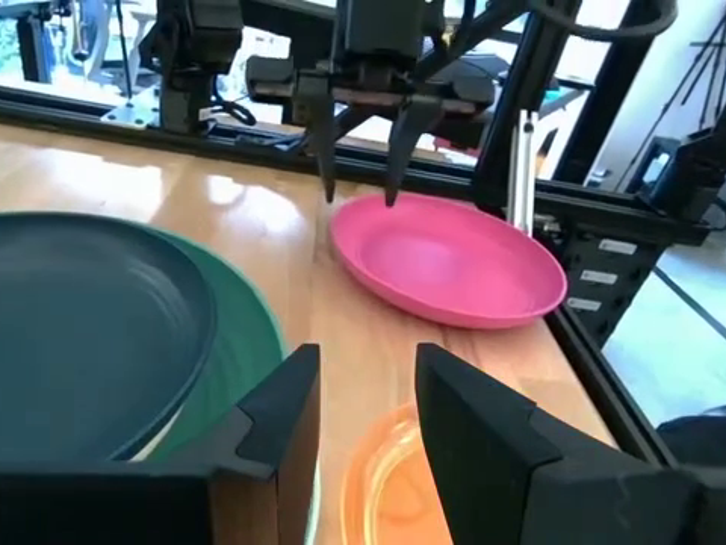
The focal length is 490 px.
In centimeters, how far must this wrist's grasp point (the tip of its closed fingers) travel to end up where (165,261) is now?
18.7

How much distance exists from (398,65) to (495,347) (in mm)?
211

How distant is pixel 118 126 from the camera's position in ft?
1.711

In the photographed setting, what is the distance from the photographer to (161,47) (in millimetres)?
494

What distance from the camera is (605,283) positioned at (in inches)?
25.62

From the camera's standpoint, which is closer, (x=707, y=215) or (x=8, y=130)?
(x=8, y=130)

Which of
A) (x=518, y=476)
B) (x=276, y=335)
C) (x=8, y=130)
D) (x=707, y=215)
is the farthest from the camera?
(x=707, y=215)

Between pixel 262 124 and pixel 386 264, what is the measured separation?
0.334 m

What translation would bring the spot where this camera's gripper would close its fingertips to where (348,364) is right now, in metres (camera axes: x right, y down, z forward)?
(-0.010, 0.038, 0.201)

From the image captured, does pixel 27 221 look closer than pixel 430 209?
Yes

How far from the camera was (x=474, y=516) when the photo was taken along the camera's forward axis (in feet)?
0.252

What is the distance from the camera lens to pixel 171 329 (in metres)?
0.237

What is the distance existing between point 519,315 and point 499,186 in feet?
0.847

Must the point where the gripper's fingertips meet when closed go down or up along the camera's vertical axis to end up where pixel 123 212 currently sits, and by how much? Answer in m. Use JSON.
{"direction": "up", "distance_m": 0.072}

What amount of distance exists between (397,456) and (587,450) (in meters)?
0.208

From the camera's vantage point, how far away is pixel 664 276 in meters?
2.444

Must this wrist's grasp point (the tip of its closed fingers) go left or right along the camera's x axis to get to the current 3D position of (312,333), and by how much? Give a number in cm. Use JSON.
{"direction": "left", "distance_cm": 3.5}

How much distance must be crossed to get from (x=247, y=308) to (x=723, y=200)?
625mm

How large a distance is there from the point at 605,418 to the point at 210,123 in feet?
1.591

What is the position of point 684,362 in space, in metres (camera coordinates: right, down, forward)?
(1.144, 0.323, 1.841)

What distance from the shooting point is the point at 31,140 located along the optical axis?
0.487 metres

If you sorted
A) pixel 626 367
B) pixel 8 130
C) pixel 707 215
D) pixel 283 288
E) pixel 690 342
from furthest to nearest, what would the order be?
pixel 690 342, pixel 626 367, pixel 707 215, pixel 8 130, pixel 283 288

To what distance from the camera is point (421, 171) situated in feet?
2.016

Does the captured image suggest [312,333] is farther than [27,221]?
Yes

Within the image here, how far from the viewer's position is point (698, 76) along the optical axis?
116.13 inches

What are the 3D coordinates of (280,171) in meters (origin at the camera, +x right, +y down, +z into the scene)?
(-0.095, -0.114, 0.553)

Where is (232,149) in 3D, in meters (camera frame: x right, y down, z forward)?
(-0.149, -0.140, 0.545)
